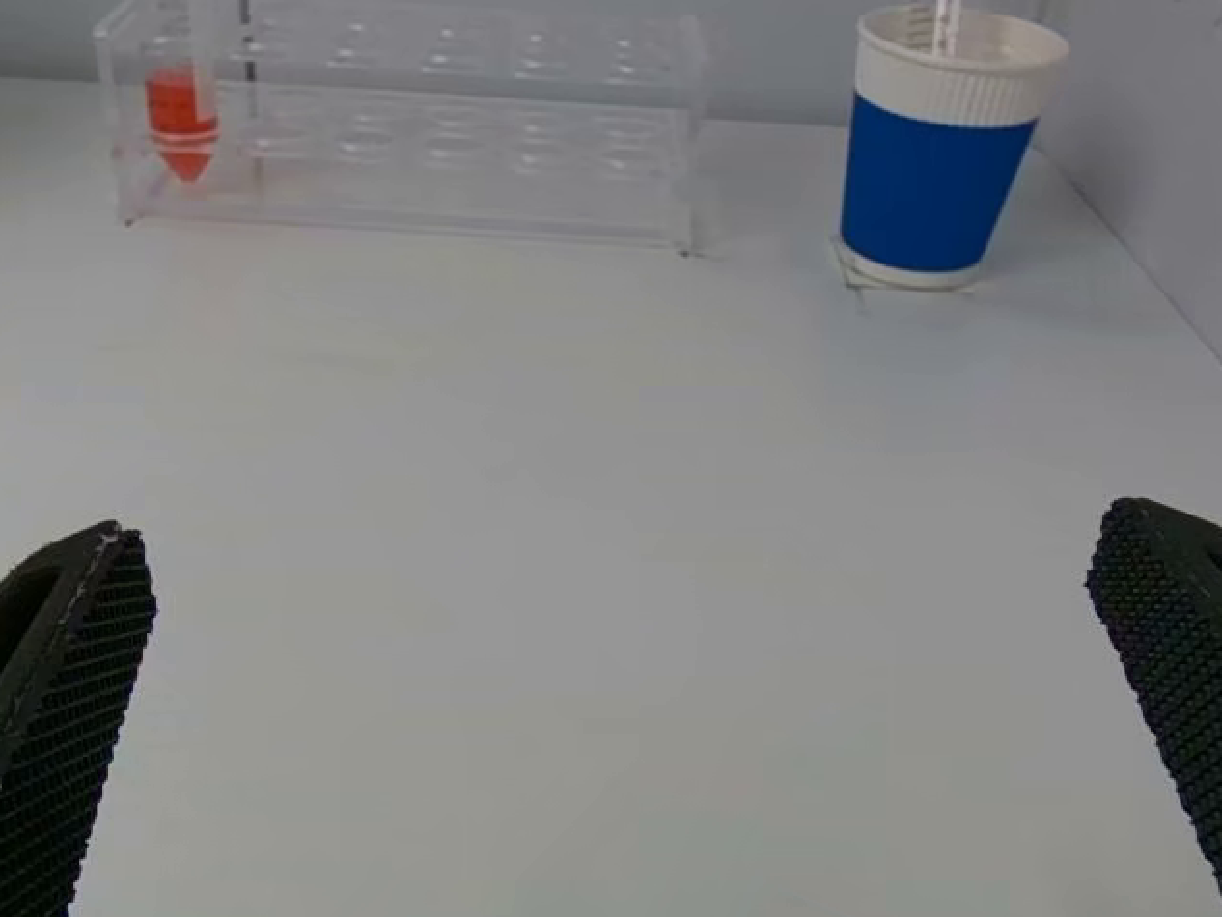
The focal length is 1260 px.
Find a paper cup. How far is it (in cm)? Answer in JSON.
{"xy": [941, 111], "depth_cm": 45.1}
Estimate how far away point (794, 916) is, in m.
0.261
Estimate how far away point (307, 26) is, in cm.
64.1
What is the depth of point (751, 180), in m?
0.586
